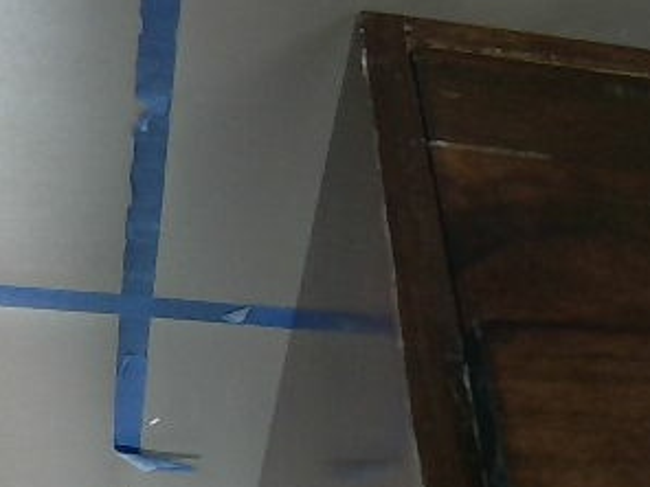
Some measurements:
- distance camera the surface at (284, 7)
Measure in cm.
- Close to 26.9 cm.
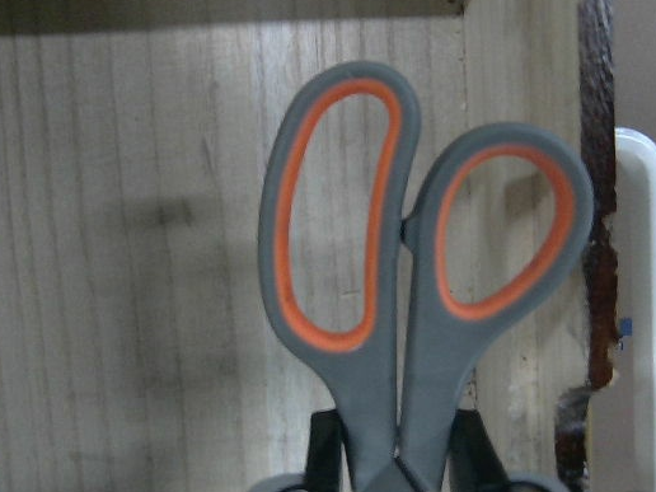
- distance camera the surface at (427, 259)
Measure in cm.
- Close to 13.8 cm.
